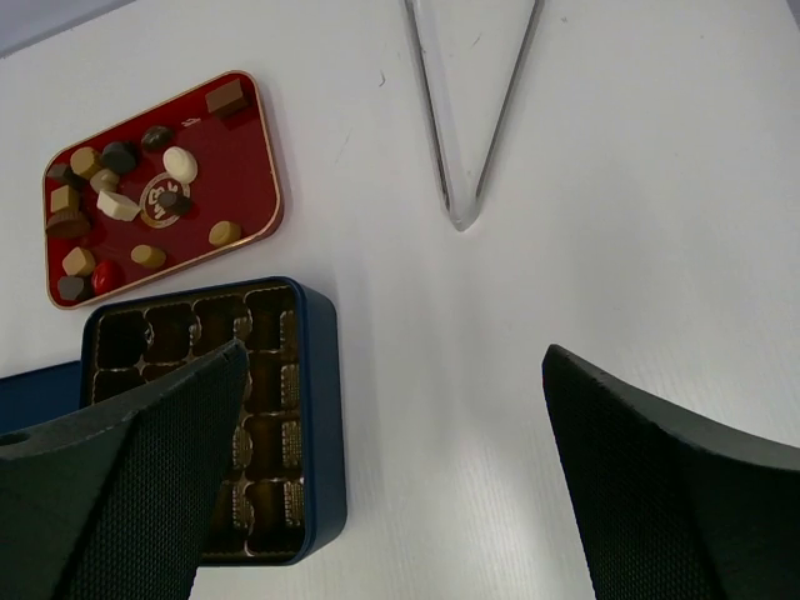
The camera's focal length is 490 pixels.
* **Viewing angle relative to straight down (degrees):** 20
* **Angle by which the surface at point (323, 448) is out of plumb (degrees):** 1
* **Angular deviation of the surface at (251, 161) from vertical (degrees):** 89
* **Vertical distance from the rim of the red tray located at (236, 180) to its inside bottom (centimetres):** 1.9
